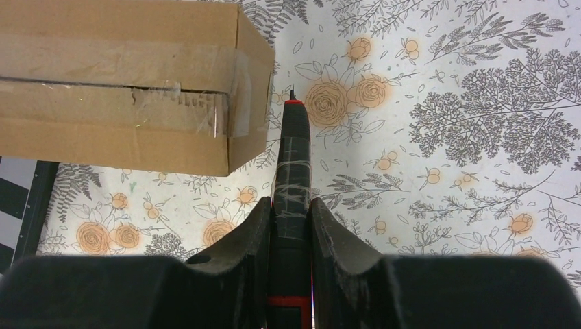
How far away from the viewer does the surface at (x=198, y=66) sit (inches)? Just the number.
6.3
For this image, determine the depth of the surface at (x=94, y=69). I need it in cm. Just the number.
16.4
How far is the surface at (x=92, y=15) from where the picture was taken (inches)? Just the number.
6.3
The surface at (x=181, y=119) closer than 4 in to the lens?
no
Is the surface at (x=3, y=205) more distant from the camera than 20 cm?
yes
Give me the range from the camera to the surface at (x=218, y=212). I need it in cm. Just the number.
30.4
